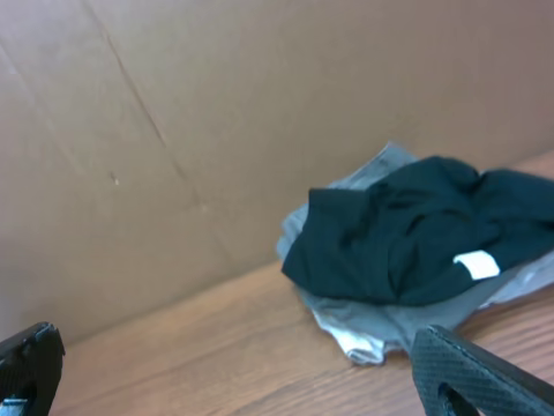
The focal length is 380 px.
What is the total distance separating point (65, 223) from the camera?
596mm

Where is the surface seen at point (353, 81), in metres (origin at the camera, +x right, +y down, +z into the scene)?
(0.114, -0.190, 0.577)

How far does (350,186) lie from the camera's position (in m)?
0.566

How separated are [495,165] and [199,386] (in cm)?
58.4

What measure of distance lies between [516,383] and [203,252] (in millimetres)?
617

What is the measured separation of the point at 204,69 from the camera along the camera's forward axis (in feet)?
1.772

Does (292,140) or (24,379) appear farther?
(292,140)

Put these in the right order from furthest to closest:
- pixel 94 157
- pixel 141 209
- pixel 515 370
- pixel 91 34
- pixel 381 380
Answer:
1. pixel 141 209
2. pixel 94 157
3. pixel 91 34
4. pixel 381 380
5. pixel 515 370

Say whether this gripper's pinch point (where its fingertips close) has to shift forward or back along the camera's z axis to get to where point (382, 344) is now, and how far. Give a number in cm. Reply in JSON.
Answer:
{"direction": "forward", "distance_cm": 31.1}

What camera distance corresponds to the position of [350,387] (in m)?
0.401

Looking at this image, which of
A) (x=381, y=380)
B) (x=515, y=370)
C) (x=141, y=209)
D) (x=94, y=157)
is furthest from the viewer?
(x=141, y=209)

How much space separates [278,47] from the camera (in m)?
0.543

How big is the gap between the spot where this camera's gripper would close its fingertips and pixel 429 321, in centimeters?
33.4

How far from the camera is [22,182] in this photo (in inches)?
21.96

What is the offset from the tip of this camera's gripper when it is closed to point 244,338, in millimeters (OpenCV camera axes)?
(-37, 149, 432)

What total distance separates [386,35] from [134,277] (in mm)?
568

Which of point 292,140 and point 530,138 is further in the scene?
point 530,138

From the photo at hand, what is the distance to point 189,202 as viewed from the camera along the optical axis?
2.030ft

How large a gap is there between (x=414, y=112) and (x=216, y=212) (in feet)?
1.164

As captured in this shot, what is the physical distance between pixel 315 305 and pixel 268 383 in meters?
0.108

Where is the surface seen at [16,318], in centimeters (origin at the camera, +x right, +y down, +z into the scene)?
(-49.2, 20.9, 65.5)

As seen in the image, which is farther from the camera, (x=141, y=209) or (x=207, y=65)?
(x=141, y=209)

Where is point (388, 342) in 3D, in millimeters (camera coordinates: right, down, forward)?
(115, 141, 406)

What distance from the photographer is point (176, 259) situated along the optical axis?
2.147ft

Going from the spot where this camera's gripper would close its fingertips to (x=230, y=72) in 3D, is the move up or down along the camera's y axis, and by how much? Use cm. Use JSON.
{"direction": "up", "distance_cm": 23.4}

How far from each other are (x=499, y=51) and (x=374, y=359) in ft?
1.592

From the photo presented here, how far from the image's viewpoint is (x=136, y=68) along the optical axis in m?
0.525
